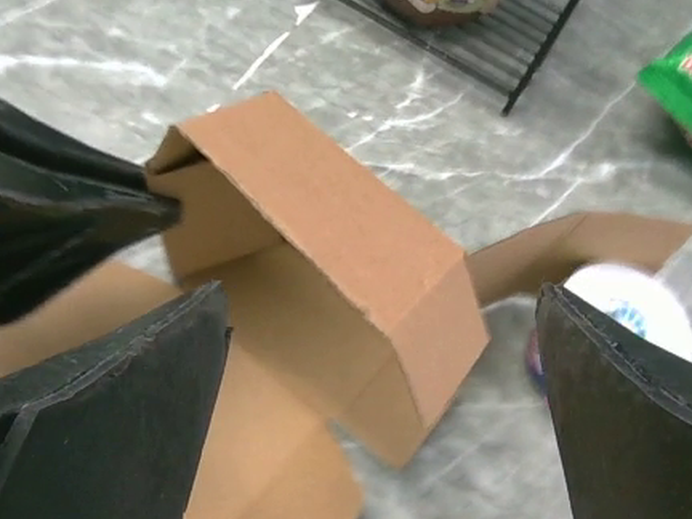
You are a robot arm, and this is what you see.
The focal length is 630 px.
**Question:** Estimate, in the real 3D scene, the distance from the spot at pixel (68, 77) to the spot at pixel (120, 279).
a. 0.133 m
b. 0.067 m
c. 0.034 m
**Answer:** a.

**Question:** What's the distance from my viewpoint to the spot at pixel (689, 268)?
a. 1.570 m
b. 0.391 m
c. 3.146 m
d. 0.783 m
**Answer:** b.

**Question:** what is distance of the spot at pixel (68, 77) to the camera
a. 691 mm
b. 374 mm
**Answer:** b.

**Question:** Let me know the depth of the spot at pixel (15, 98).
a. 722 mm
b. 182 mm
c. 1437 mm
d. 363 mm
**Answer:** d.

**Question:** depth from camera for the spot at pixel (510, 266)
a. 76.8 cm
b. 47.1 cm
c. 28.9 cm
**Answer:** c.

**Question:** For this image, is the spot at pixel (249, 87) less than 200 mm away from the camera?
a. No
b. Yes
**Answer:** a.

